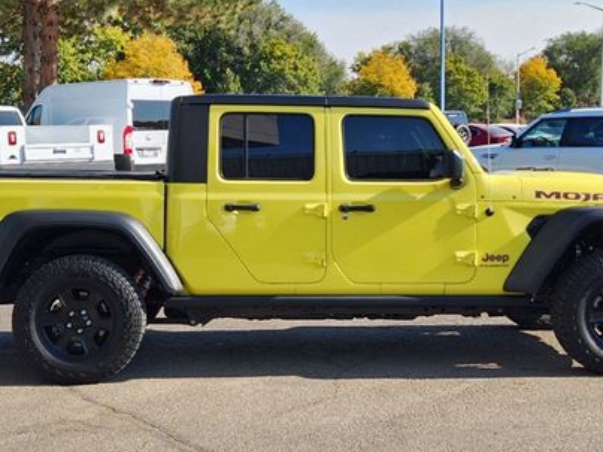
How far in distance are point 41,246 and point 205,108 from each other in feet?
4.63

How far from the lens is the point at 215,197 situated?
595cm

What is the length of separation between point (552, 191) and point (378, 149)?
3.84ft

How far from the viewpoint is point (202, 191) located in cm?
596

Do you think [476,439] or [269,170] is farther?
[269,170]

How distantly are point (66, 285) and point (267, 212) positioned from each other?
4.43 feet

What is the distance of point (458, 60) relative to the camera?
76.5 meters

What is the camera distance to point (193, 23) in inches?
1137

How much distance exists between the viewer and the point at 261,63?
6399 centimetres

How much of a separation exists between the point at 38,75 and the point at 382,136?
2361 centimetres

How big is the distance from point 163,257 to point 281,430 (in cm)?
142

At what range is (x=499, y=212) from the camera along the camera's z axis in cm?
610

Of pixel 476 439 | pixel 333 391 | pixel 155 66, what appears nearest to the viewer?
pixel 476 439

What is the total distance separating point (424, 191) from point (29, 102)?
23.8 meters

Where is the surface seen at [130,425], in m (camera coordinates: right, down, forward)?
(-0.95, 1.11, 5.21)

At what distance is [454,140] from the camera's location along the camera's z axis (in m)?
6.12

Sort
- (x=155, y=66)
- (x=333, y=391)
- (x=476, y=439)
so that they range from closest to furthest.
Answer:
(x=476, y=439) → (x=333, y=391) → (x=155, y=66)

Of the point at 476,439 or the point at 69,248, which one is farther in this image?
the point at 69,248

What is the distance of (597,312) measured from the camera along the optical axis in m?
6.19

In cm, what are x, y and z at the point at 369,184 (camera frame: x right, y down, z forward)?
(43, -27, 604)

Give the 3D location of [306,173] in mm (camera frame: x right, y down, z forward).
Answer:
(33, -335, 6049)

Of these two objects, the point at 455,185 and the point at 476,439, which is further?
the point at 455,185

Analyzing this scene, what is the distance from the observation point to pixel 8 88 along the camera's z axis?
45888 millimetres
